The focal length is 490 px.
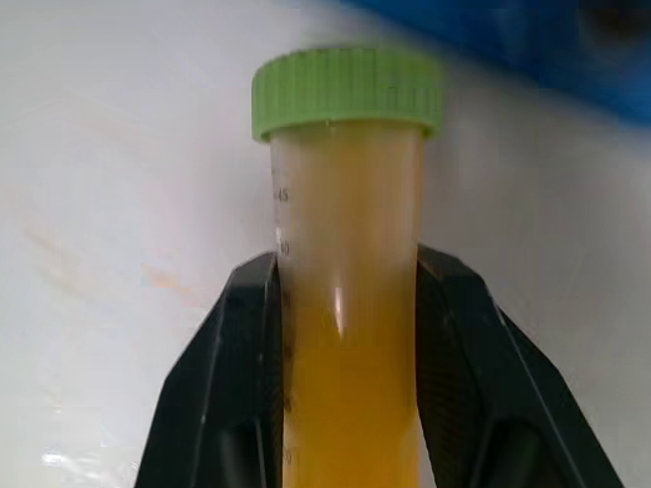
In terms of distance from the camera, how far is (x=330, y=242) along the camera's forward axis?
79 millimetres

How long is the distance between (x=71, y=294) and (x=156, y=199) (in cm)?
3.1

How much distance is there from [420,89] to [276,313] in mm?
42

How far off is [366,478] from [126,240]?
0.247 feet

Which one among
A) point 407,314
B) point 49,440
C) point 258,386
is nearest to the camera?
point 258,386

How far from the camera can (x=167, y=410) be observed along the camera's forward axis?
0.061 m

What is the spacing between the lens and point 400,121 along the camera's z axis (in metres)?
0.078

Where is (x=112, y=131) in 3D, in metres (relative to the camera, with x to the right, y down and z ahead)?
(-0.052, -0.028, 0.117)

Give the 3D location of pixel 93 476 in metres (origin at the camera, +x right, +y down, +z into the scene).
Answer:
(-0.054, 0.054, 0.112)

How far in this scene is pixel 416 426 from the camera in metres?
0.090

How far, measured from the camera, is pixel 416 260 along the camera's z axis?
86mm

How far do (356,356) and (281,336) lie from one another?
0.53 inches

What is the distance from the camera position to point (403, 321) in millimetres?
84

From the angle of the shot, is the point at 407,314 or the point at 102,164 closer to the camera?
the point at 407,314

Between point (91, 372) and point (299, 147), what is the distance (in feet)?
0.255

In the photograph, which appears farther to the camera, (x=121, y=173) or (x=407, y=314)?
(x=121, y=173)

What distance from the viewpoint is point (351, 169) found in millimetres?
77

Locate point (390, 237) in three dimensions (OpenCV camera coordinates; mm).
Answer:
(10, -1, 80)

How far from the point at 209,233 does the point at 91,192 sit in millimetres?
31

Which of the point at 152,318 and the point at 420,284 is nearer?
the point at 420,284

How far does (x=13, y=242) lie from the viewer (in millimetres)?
115

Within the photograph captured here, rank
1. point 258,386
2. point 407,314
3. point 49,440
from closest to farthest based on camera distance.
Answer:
point 258,386 < point 407,314 < point 49,440

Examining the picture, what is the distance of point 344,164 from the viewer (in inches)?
3.03
